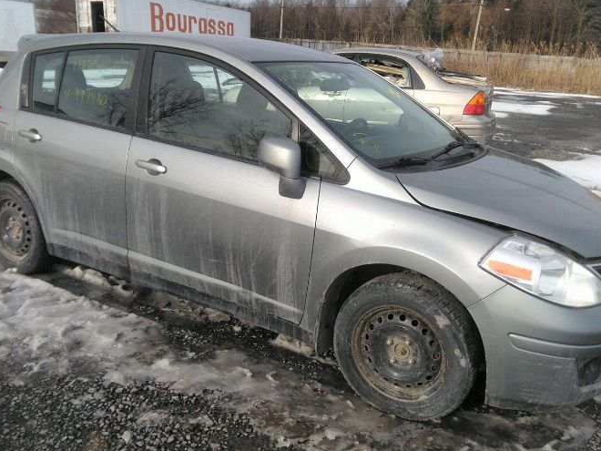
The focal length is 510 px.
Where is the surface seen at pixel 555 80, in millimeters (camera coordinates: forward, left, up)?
(24094, -12378, 7042)

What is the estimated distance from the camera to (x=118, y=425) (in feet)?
7.90

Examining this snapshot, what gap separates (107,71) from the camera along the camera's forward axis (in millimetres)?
3382

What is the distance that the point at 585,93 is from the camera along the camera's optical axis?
23293mm

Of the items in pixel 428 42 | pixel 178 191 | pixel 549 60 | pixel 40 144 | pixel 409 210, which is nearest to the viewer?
pixel 409 210

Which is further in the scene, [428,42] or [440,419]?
[428,42]

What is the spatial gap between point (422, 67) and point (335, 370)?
612 centimetres

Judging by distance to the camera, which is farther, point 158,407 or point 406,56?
point 406,56

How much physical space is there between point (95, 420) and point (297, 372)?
1029mm

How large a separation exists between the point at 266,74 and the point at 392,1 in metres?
61.9

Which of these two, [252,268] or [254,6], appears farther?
[254,6]

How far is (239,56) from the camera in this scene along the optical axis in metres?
2.90

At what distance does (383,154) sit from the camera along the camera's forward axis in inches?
107

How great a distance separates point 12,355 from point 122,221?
0.93 m

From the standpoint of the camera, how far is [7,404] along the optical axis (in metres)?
2.53

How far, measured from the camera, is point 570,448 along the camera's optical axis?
2330mm

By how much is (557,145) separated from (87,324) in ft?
32.1

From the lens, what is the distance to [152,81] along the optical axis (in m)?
3.12

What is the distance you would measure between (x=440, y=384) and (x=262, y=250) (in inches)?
43.2

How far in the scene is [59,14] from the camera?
45600 mm

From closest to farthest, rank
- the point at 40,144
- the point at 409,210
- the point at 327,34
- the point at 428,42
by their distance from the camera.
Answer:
the point at 409,210
the point at 40,144
the point at 428,42
the point at 327,34

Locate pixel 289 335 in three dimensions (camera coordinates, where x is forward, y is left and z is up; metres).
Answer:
(2.81, 0.06, -0.60)

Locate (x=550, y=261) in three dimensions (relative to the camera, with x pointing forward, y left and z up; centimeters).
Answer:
(218, -109, -16)
